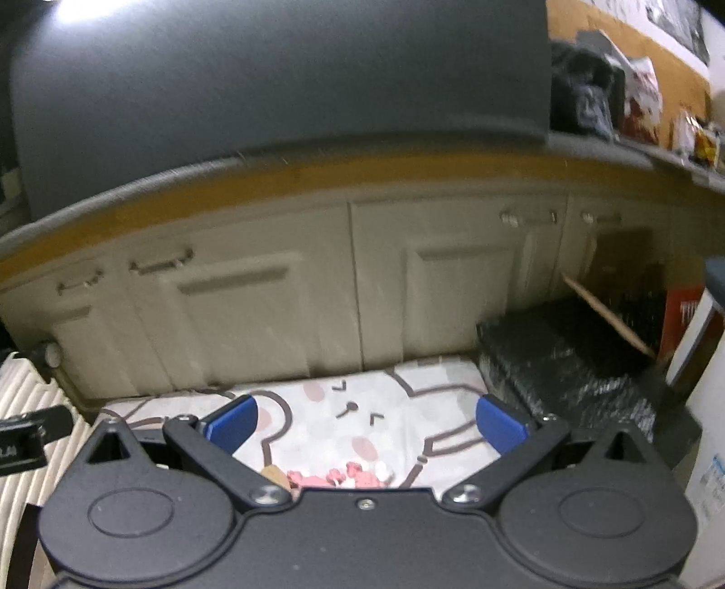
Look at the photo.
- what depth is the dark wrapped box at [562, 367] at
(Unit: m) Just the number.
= 0.427
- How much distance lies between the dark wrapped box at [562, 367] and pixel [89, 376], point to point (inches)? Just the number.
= 32.5
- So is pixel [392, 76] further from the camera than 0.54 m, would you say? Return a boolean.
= false
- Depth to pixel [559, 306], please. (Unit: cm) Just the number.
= 53.7
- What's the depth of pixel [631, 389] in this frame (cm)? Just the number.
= 36.9
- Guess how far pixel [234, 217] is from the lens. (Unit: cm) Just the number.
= 39.0
